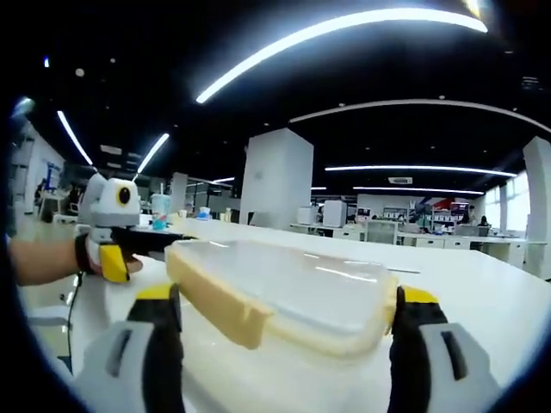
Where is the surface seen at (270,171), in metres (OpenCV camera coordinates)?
(-0.264, -0.678, 3.247)

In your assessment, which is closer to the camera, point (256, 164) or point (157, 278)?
point (157, 278)

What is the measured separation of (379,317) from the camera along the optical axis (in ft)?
0.249

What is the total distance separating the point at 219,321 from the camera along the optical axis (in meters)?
0.078

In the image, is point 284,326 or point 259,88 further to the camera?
point 259,88

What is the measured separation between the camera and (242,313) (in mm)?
71

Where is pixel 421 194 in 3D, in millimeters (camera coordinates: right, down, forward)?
(4389, -481, 4643)

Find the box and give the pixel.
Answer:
[284, 292]

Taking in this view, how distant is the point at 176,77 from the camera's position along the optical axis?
1.825 m

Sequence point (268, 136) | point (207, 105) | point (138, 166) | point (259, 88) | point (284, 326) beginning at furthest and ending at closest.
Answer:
point (138, 166)
point (268, 136)
point (207, 105)
point (259, 88)
point (284, 326)

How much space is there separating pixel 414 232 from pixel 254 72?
326.1cm

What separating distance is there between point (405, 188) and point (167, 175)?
785.9cm

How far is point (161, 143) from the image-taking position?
364.5cm

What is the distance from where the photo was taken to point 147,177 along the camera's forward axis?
4.771 m

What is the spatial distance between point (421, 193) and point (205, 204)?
6.801 metres

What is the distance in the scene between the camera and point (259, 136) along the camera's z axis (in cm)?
355.2

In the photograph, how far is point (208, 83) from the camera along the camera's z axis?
2.098 m

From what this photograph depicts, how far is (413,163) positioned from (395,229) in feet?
10.058
